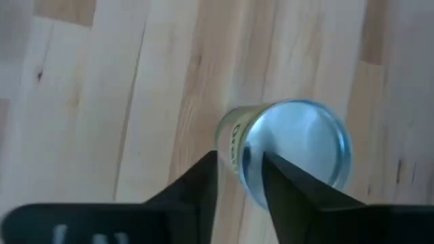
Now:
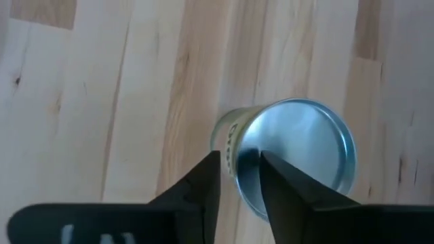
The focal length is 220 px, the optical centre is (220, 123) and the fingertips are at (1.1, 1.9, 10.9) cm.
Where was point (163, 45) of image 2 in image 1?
[177, 45]
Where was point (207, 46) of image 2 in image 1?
[219, 46]
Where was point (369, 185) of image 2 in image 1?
[368, 185]
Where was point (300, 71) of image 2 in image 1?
[306, 72]
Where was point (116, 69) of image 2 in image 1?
[132, 67]
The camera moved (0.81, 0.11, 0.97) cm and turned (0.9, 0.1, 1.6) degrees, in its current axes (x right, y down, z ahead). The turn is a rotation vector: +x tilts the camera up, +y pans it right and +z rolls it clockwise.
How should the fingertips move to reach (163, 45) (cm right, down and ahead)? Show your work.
Same point in image 1: (177, 45)
Lens distortion: small
Corrected for the turn = (177, 45) rotated by (-0.9, -0.1, -1.6) degrees = (175, 50)
Disparity in x = 175 - 163 = 12 px
Pixels from centre = 175 - 220 = -45 px
Depth = (focal length * move right - pixels from centre * move ahead) / disparity = (220 * 0.81 - (-45) * 0.97) / 12 = (178.2 - (-43.65)) / 12 = 221.85 / 12 = 18.5 cm
Right of the camera = (x - centre x) * depth / focal length = (163 - 220) * 18.5 / 220 = -4.8 cm
Down from the camera = (y - centre y) * depth / focal length = (45 - 123) * 18.5 / 220 = -6.6 cm
From the fingertips = (right, down, depth) - fingertips = (-4.8, -6.6, 18.5) - (1.1, 1.9, 10.9) = (-5.9, -8.5, 7.6) cm
Between the fingers? no
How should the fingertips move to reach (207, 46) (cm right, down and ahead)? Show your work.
Same point in image 1: (219, 46)
Lens distortion: small, but the point shifts too little to triangulate reliably
Depth ~ 19.8 cm
Right of the camera = (x - centre x) * depth / focal length = (207 - 220) * 19.8 / 220 = -1.2 cm
Down from the camera = (y - centre y) * depth / focal length = (46 - 123) * 19.8 / 220 = -6.9 cm
From the fingertips = (right, down, depth) - fingertips = (-1.2, -6.9, 19.8) - (1.1, 1.9, 10.9) = (-2.3, -8.8, 8.9) cm
Between the fingers? no
